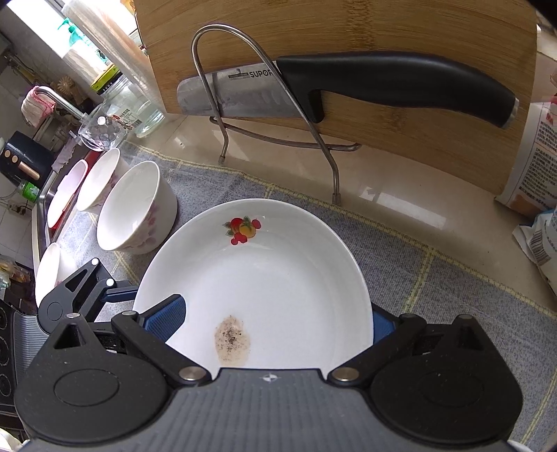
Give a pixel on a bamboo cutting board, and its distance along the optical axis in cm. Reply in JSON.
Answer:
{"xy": [348, 27], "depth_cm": 9.9}

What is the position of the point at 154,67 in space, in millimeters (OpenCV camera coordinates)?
(-137, -204, 235)

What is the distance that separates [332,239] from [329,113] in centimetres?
8.3

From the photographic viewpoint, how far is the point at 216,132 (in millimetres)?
311

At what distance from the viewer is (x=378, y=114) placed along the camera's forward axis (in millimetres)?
126

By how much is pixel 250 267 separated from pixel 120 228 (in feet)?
0.626

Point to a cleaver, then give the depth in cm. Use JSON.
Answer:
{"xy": [348, 87], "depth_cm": 11.2}

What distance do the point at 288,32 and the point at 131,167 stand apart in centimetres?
35.1

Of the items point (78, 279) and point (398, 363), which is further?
point (78, 279)

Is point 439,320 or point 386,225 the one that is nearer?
point 439,320

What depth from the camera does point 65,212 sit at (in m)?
0.464

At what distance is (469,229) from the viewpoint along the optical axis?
146mm

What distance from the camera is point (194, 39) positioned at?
0.431 feet

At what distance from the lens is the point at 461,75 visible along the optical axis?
0.067 metres

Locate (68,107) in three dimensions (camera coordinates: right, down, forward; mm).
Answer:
(-566, -373, 491)

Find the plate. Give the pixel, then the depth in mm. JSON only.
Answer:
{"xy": [278, 278], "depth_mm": 159}

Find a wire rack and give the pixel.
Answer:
(273, 70)

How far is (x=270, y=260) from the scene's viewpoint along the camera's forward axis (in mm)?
162

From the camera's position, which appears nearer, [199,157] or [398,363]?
[398,363]

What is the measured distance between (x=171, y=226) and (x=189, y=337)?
5.19 inches

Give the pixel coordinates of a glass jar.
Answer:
(139, 101)

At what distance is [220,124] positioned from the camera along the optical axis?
0.233m
